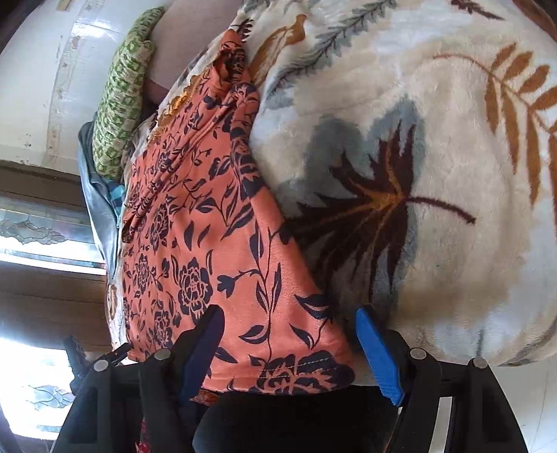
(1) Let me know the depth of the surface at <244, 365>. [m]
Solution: Approximately 0.162 meters.
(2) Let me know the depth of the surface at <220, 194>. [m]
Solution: Approximately 0.218 meters.
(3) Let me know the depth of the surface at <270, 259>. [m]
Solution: Approximately 0.146 meters.
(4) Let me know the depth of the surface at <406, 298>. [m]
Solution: Approximately 0.103 meters.
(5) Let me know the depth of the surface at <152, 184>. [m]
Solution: Approximately 0.373 meters.
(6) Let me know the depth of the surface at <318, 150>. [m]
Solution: Approximately 0.139 meters.
